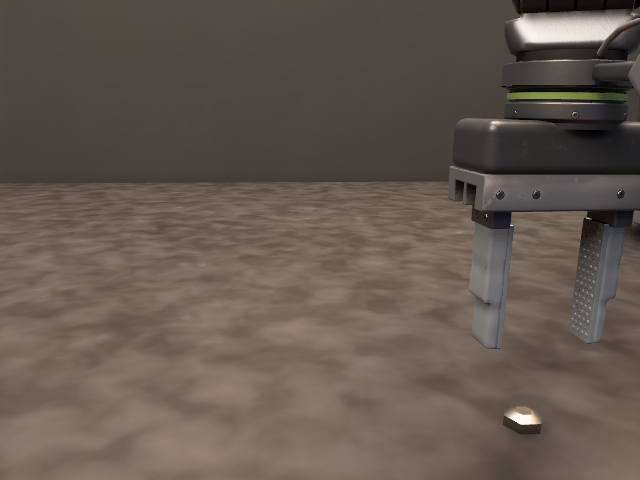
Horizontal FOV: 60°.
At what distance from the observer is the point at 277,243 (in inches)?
32.74

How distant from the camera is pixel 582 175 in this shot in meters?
0.296

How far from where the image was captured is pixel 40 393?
15.23 inches

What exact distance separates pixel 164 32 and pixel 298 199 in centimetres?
57.2

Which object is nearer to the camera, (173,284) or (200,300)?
(200,300)

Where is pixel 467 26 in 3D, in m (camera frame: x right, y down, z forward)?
(0.406, -0.587, 1.521)

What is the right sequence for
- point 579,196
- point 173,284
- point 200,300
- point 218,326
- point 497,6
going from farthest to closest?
point 497,6 → point 173,284 → point 200,300 → point 218,326 → point 579,196

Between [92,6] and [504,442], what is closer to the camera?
[504,442]

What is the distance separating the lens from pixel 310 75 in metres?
1.479

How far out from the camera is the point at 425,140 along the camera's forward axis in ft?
5.166

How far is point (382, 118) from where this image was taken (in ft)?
5.049

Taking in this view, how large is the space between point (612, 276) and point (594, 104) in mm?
109

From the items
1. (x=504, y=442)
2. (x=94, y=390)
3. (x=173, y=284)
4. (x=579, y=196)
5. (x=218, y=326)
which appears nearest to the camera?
(x=579, y=196)

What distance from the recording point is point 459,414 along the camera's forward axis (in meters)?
0.370

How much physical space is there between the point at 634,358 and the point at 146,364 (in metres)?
0.398

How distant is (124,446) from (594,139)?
31.6 cm

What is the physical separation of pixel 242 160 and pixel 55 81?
1.634 feet

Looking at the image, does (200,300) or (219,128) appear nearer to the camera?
(200,300)

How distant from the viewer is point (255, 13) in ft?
4.661

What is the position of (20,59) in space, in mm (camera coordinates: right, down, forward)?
(-733, -442, 1353)

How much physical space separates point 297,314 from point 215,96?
1042 millimetres

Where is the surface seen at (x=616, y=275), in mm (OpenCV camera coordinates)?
(177, 21, 330)

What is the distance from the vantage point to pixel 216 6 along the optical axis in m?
1.401
